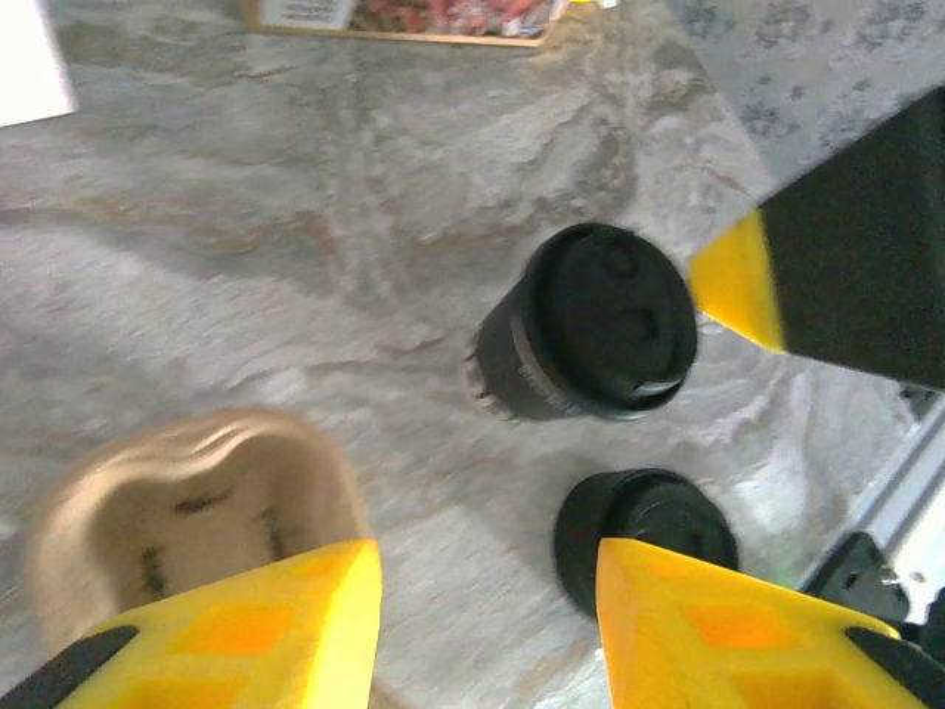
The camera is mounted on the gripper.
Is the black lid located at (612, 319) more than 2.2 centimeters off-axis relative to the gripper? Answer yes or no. Yes.
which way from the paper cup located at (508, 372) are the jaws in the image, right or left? Left.
